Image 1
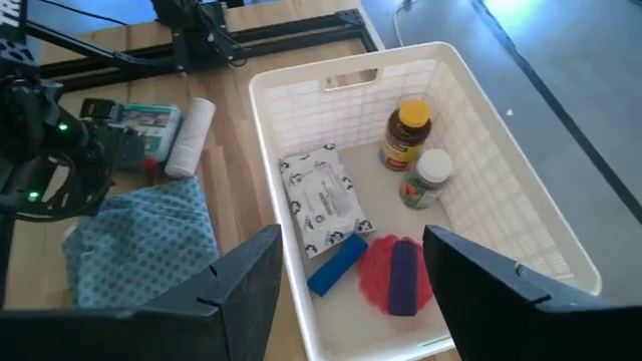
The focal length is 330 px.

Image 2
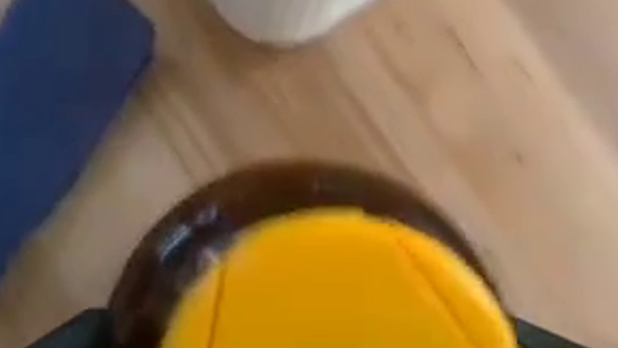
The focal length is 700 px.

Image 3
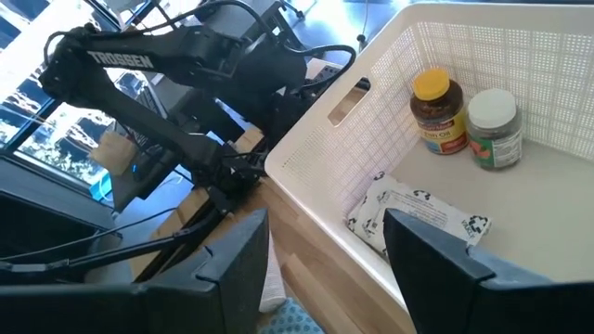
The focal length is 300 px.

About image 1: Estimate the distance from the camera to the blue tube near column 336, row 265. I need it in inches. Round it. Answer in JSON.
{"estimate_in": 20}
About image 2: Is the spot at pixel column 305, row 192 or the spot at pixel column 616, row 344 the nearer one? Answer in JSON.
{"estimate": "spot at pixel column 305, row 192"}
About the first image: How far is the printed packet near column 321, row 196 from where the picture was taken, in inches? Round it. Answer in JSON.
{"estimate_in": 21}
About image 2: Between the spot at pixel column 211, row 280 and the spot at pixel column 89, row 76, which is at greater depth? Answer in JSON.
{"estimate": "spot at pixel column 89, row 76"}
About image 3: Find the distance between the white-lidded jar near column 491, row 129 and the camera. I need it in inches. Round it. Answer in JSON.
{"estimate_in": 14}
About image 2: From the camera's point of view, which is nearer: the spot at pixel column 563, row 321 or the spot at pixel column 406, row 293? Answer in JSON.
{"estimate": "spot at pixel column 406, row 293"}
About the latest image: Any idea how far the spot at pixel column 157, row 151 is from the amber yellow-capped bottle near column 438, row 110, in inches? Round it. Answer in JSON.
{"estimate_in": 31}
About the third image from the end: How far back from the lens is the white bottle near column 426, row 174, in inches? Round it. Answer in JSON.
{"estimate_in": 20}
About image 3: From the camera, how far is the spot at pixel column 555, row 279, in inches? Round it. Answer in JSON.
{"estimate_in": 13}
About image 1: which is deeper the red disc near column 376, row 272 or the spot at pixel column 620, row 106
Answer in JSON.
{"estimate": "spot at pixel column 620, row 106"}
